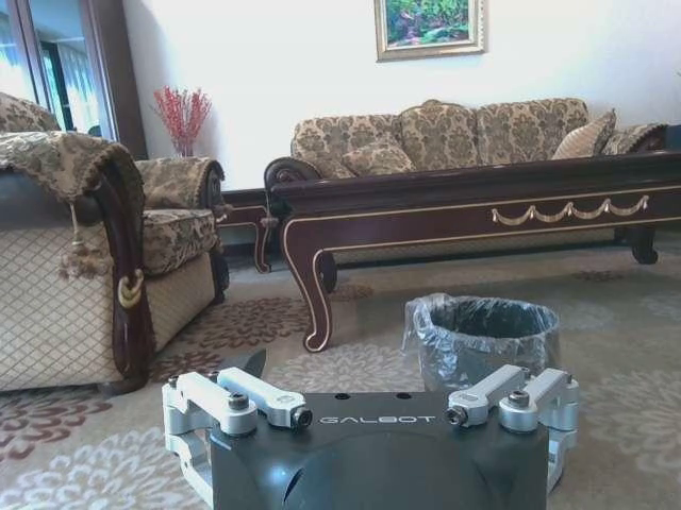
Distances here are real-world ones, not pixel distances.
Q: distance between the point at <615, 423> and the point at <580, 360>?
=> Approximately 28.2 cm.
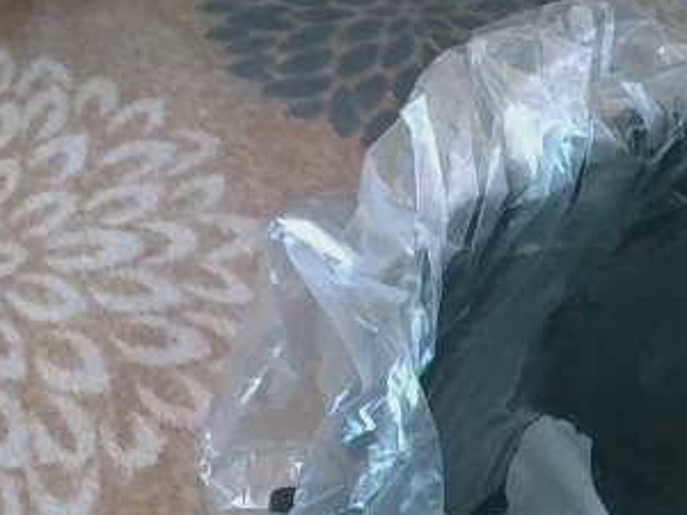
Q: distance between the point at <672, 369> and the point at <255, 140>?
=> Approximately 50.3 cm.
